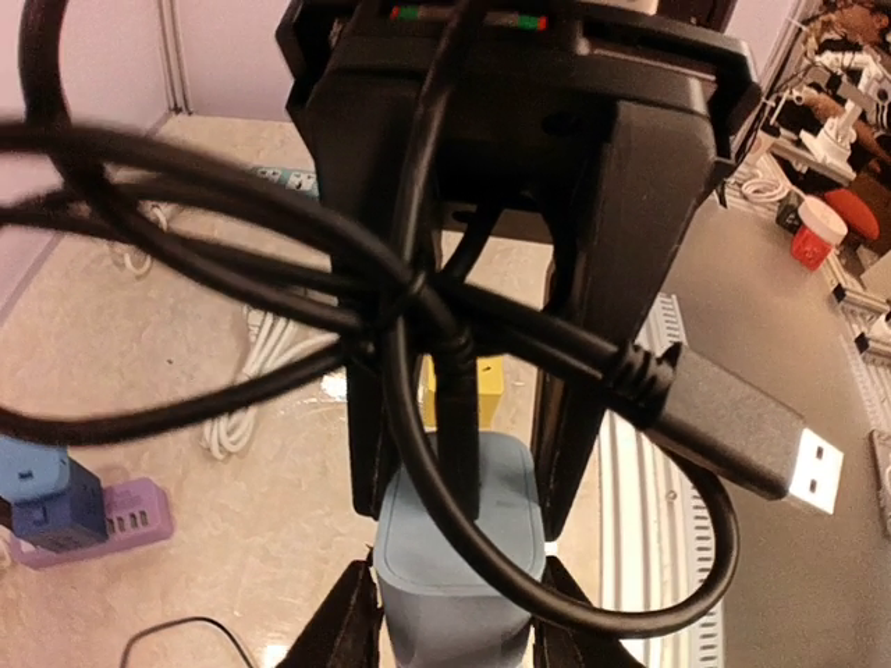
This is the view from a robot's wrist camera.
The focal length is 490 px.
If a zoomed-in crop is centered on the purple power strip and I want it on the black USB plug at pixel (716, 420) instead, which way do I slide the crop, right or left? right
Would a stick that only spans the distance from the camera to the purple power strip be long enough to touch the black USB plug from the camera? yes
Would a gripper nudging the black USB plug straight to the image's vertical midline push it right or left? left
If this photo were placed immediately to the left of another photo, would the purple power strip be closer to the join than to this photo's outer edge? no
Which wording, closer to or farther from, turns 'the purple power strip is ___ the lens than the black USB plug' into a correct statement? farther from
